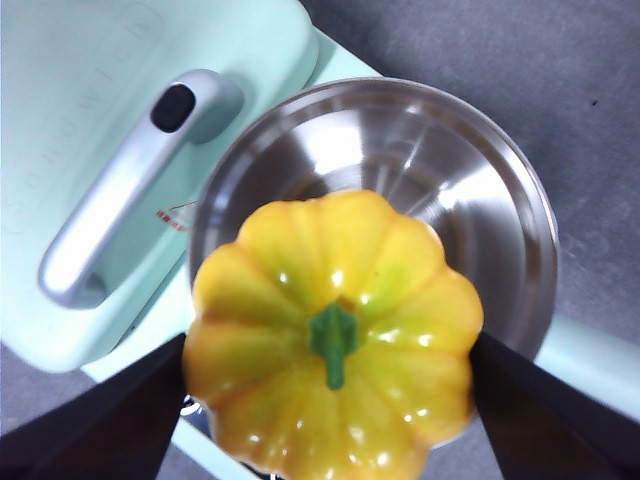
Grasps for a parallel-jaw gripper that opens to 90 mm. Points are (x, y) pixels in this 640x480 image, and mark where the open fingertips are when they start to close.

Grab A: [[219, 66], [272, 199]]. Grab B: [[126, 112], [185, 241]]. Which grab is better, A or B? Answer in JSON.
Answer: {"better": "B", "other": "slips"}

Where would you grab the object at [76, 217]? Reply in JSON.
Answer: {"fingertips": [[108, 130], [162, 279]]}

